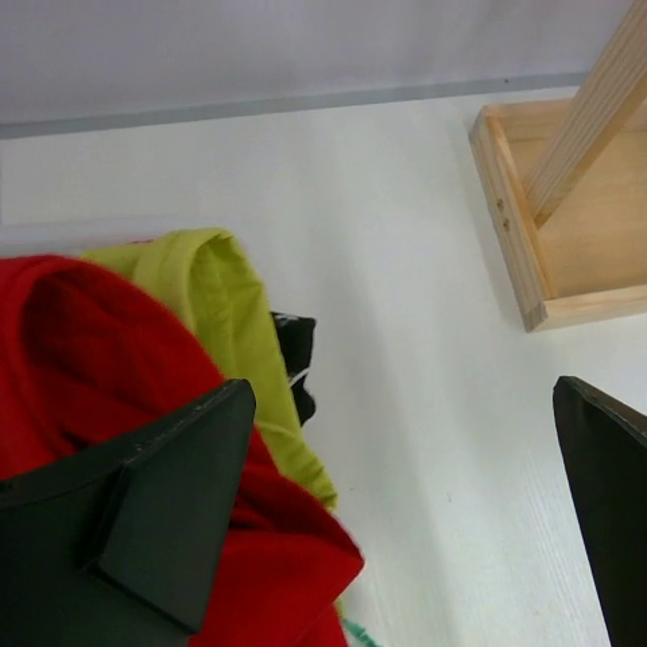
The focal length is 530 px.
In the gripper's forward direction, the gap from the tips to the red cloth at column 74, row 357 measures 4.1 cm.
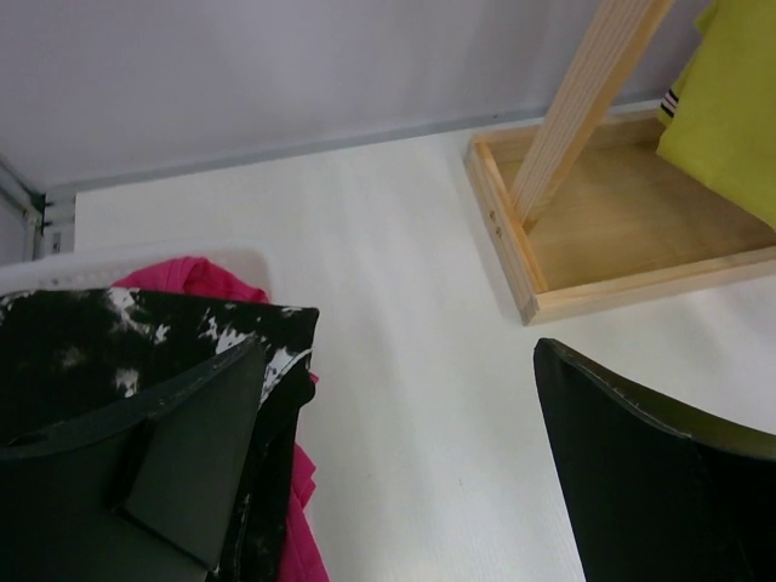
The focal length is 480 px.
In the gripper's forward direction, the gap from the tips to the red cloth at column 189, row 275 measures 18.4 cm.
